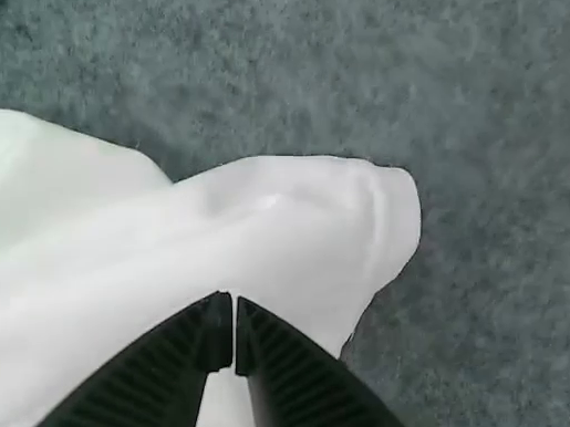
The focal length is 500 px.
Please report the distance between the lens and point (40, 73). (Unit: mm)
197 millimeters
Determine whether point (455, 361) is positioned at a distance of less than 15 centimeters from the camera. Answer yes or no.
no
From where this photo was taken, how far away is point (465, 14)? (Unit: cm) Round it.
24 centimeters
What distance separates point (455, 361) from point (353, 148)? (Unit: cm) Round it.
12 centimeters
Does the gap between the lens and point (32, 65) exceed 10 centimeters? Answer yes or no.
yes
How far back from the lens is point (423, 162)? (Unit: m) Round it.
0.24 meters
